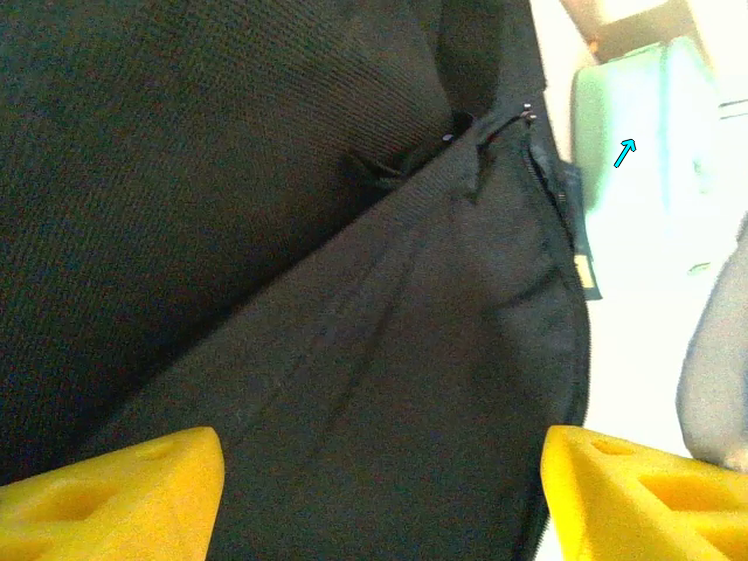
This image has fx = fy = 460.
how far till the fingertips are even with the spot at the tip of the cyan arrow 35.9 cm.
